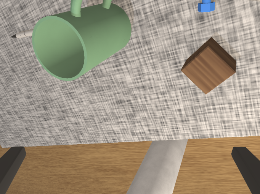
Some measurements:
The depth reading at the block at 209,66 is 24.2 cm.
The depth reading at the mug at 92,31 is 22.1 cm.
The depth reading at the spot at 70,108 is 41.9 cm.
